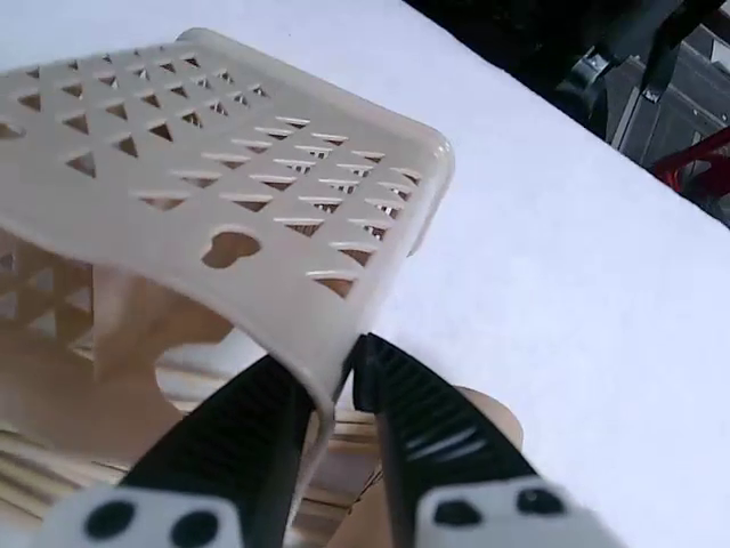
- range to pixel (577,62): 576 millimeters
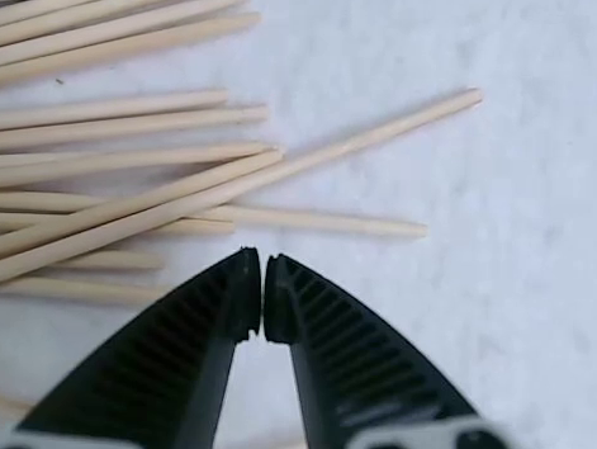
- range to the chopsticks at (72,154): 175 millimeters
